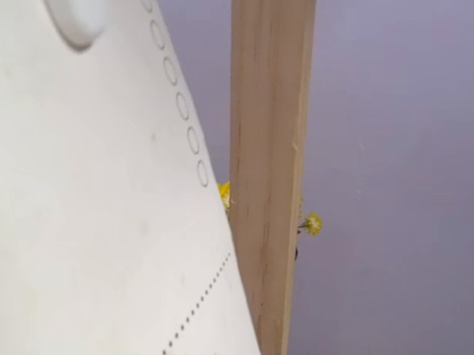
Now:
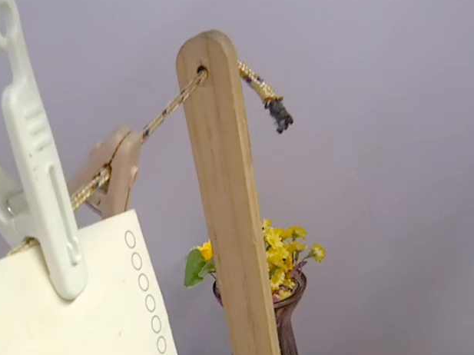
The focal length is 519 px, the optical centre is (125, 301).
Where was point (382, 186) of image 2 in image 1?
[390, 164]
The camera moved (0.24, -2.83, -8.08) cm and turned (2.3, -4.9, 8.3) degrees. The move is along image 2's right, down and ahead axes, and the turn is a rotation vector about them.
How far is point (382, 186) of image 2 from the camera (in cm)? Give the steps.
In image 1: (390, 164)
Lens distortion: small, but non-square pixels can throw off triangulation
Estimated depth ≈ 59.7 cm
